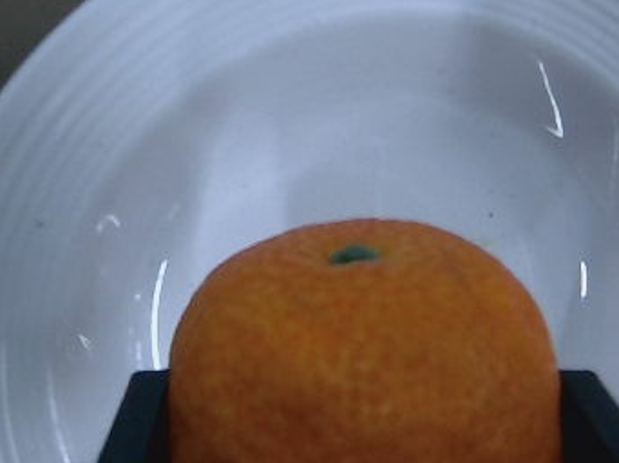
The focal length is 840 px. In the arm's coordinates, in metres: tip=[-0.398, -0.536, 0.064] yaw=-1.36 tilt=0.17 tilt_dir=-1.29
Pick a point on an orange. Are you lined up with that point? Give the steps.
Orange: at (366, 386)
Where the gripper would land: (357, 410)
Error right in the image ≈ -0.005 m
Error up in the image ≈ 0.018 m
Image right, in the arm's axes = (cos(yaw), sin(yaw)) = (cos(-1.36), sin(-1.36)) = (0.209, -0.978)
Image up, in the arm's axes = (-sin(yaw), cos(yaw)) = (0.978, 0.209)
Move = error right × image right + error up × image up = -0.005 × (0.209, -0.978) + 0.018 × (0.978, 0.209) = (0.017, 0.009) m
Goal = tip + move = (-0.398, -0.536) + (0.017, 0.009) = (-0.381, -0.527) m
Distance to move = √(0.017² + 0.009²) = 0.019 m
Lined up (within 0.02 m)? 0.019 < 0.02, so yes
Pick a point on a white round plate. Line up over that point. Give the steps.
White round plate: at (455, 56)
Where the gripper would land: (357, 410)
Error right in the image ≈ 0.037 m
Error up in the image ≈ 0.065 m
Image right, in the arm's axes = (cos(yaw), sin(yaw)) = (cos(-1.36), sin(-1.36)) = (0.209, -0.978)
Image up, in the arm's axes = (-sin(yaw), cos(yaw)) = (0.978, 0.209)
Move = error right × image right + error up × image up = 0.037 × (0.209, -0.978) + 0.065 × (0.978, 0.209) = (0.071, -0.023) m
Goal = tip + move = (-0.398, -0.536) + (0.071, -0.023) = (-0.327, -0.559) m
Distance to move = √(0.071² + (-0.023)²) = 0.075 m
Lined up before the move (within 0.02 m)? 0.075 ≥ 0.02, so no
